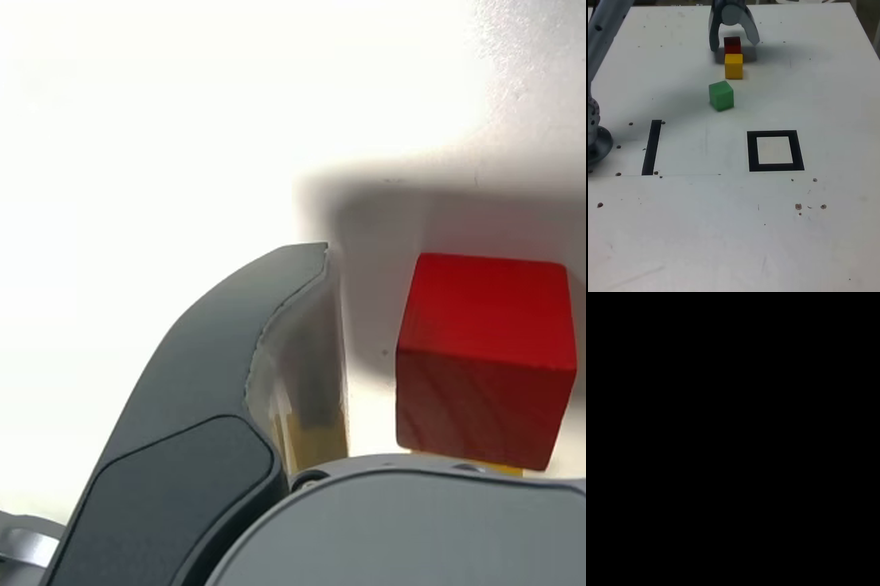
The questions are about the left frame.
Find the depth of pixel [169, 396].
8.1 cm
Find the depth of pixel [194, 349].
8.8 cm
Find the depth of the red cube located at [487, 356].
10.7 cm
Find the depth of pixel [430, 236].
14.4 cm
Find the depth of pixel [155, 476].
6.9 cm
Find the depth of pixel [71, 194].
18.0 cm
